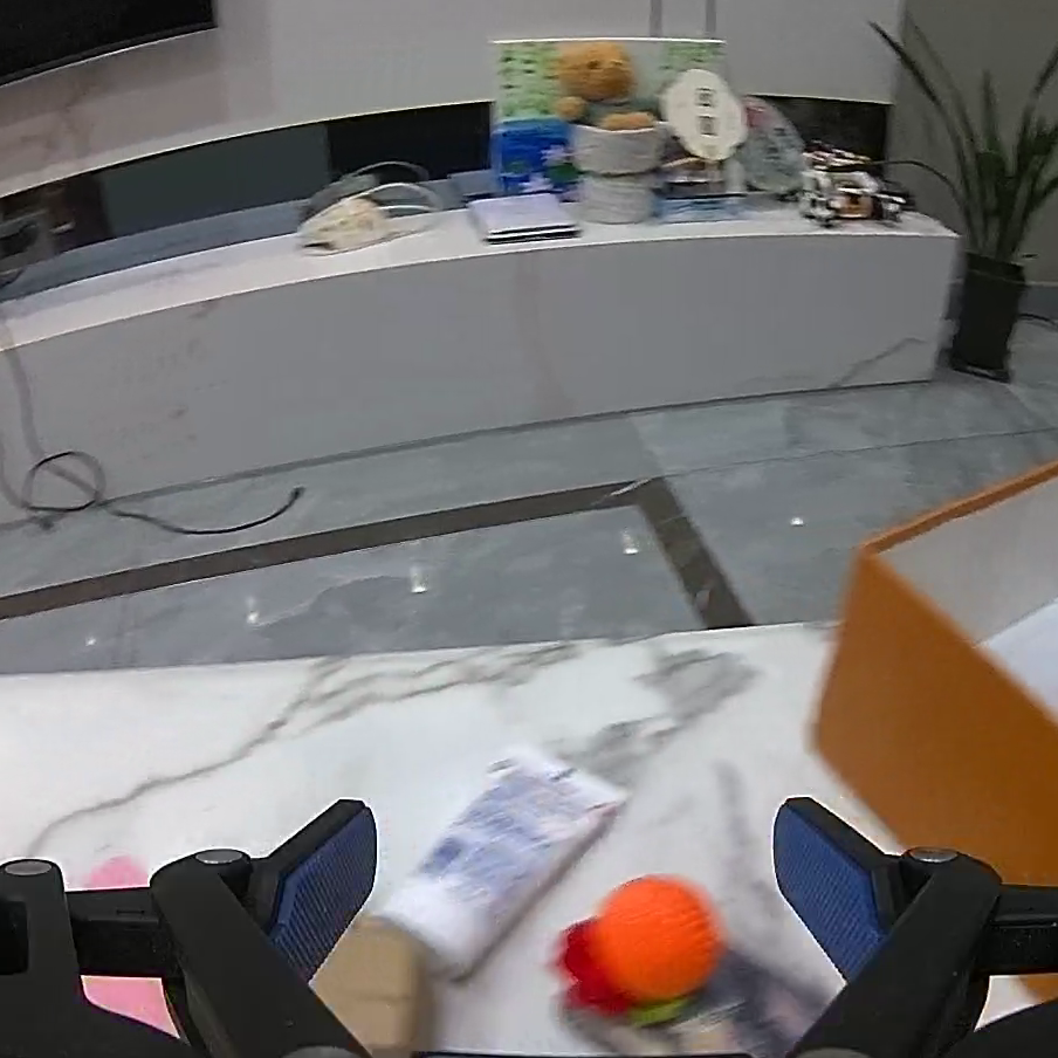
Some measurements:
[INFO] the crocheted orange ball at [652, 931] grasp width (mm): 40
